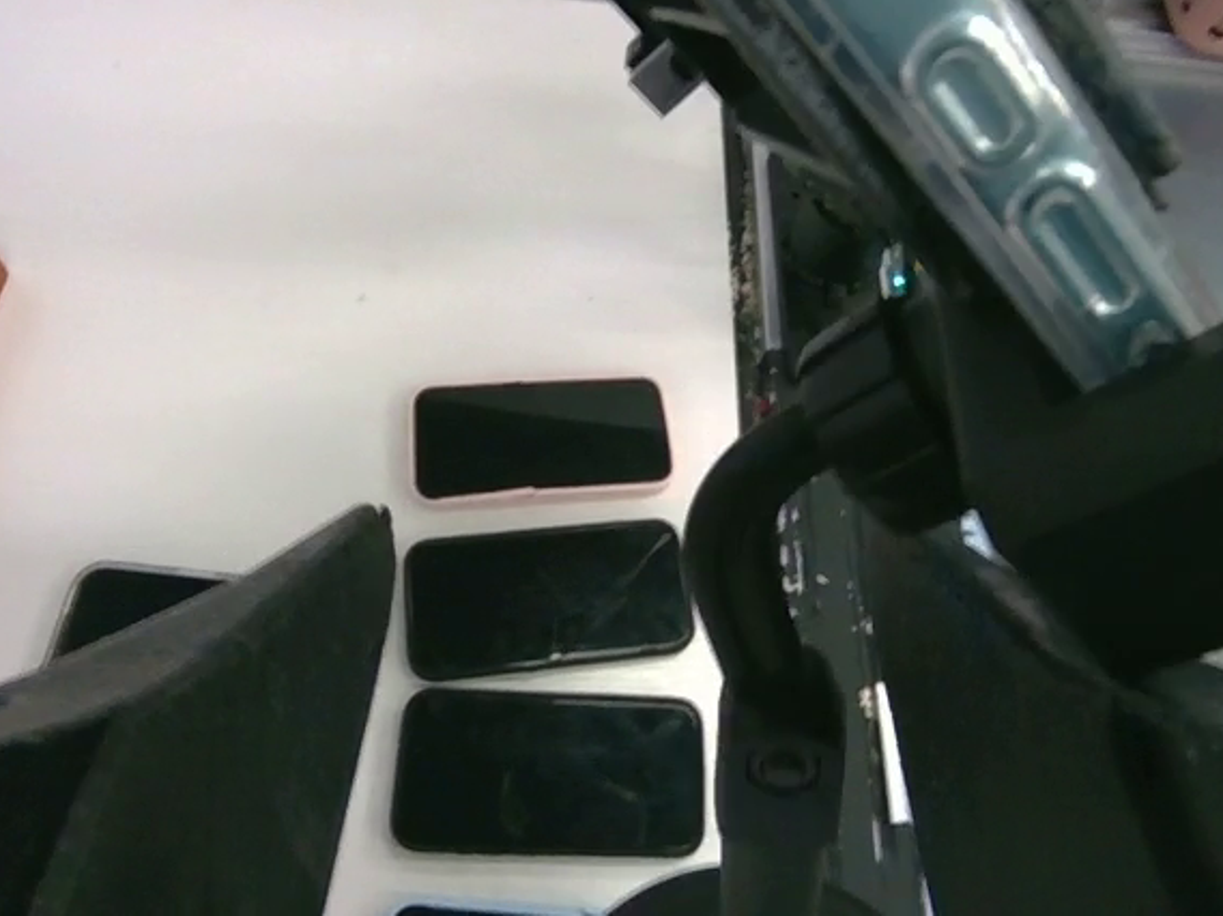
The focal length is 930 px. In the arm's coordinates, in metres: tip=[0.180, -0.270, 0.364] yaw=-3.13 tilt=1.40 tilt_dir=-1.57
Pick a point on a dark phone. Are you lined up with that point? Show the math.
Dark phone: pixel (544, 598)
Spot straight below the gripper: (571, 792)
Offset right in the image ~ -0.017 m
Offset up in the image ~ 0.096 m
Image right, in the arm's axes = (cos(yaw), sin(yaw)) = (cos(-3.13), sin(-3.13)) = (-1.000, -0.012)
Image up, in the arm's axes = (-sin(yaw), cos(yaw)) = (0.012, -1.000)
Move = offset right * image right + offset up * image up = -0.017 * (-1.000, -0.012) + 0.096 * (0.012, -1.000) = (0.018, -0.096) m
Goal = tip + move = (0.180, -0.270) + (0.018, -0.096) = (0.198, -0.366) m
Length of the move = sqrt(0.018**2 + (-0.096)**2) = 0.098 m
Lined up (within 0.02 m)? 0.098 >= 0.02, so no
